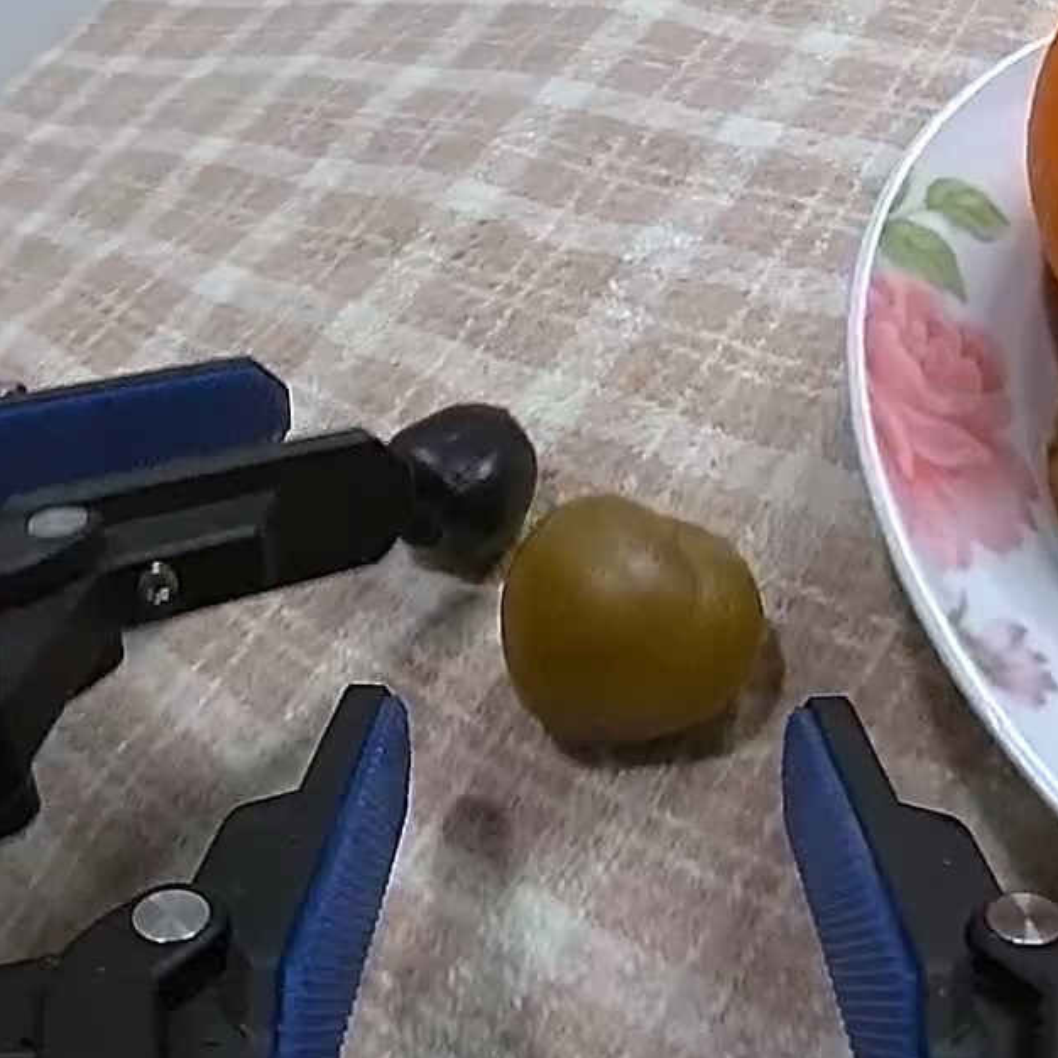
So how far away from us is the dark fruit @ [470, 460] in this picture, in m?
0.156 m
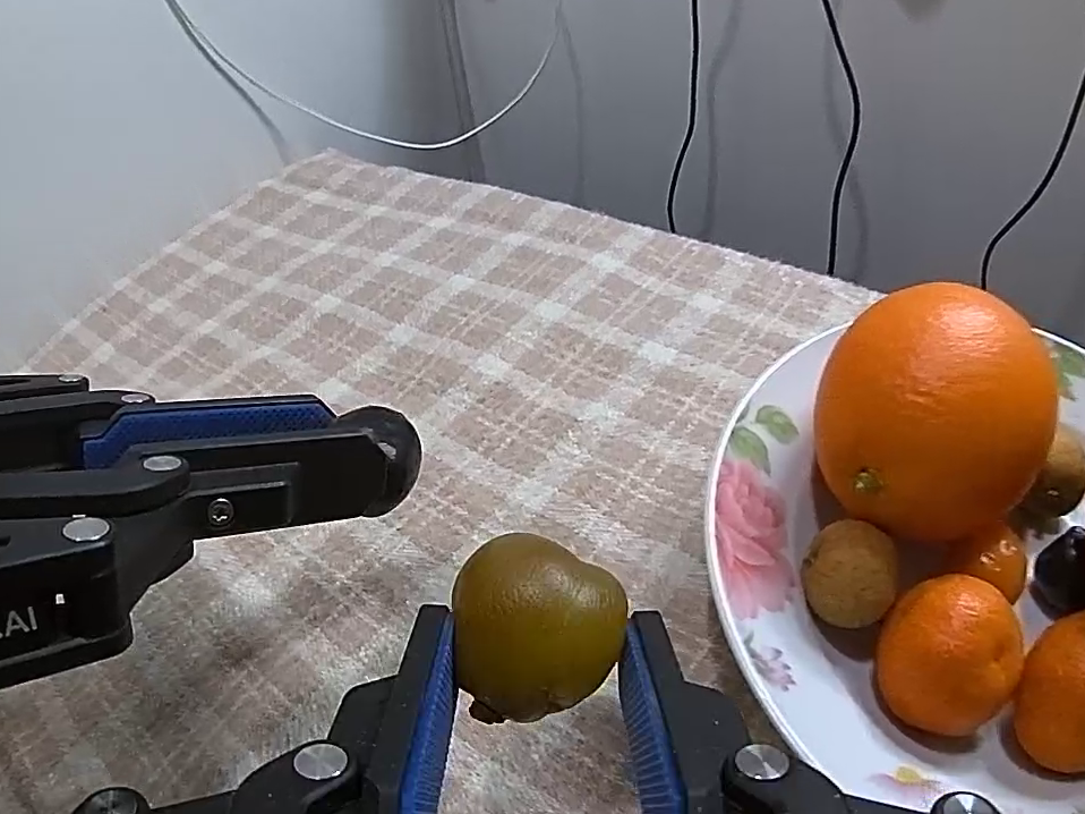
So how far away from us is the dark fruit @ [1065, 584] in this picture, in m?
0.146 m
